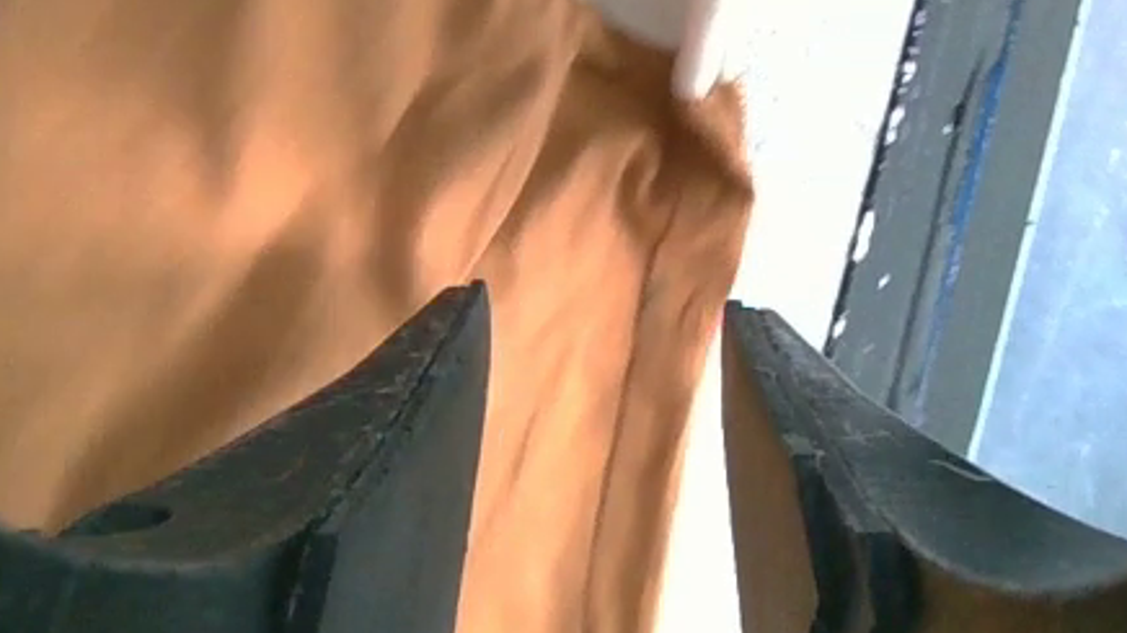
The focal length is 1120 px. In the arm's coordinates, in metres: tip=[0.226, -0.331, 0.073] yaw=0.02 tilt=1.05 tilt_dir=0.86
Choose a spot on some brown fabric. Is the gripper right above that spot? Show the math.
Brown fabric: pixel (226, 133)
Spot straight below the gripper: (415, 280)
Error right in the picture ≈ -0.027 m
Error up in the picture ≈ 0.026 m
Picture right, in the arm's axes = (cos(yaw), sin(yaw)) = (cos(0.02), sin(0.02)) = (1.000, 0.020)
Picture up, in the arm's axes = (-sin(yaw), cos(yaw)) = (-0.020, 1.000)
Move = error right × picture right + error up × picture up = -0.027 × (1.000, 0.020) + 0.026 × (-0.020, 1.000) = (-0.028, 0.025) m
New position = tip + move = (0.226, -0.331) + (-0.028, 0.025) = (0.198, -0.306) m
Distance to move = √((-0.028)² + 0.025²) = 0.038 m
Lined up (within 0.02 m)? 0.038 ≥ 0.02, so no
